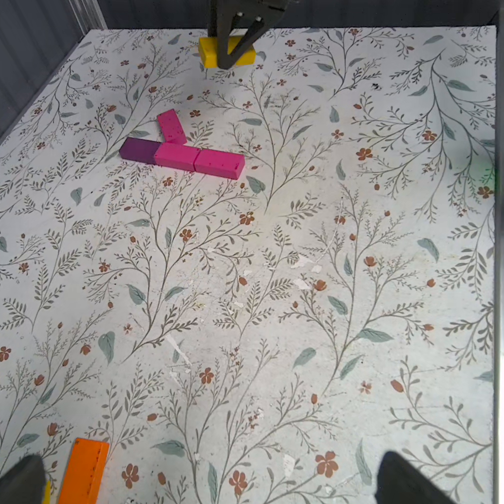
Query: Excluding the object nearer the right edge of the view, which one remains, the orange block at pixel column 90, row 451 or the pink block at pixel column 213, row 162?
Result: The orange block.
Query: Going to the yellow block at pixel column 206, row 42 after the orange block at pixel column 90, row 451, would the gripper head left or right?
Result: Right.
Query: If y counts upward from the bottom of the image, does min(y of the pink block at pixel column 213, row 162, y of the yellow block at pixel column 206, row 42) equal the y of the pink block at pixel column 213, row 162?
Result: Yes.
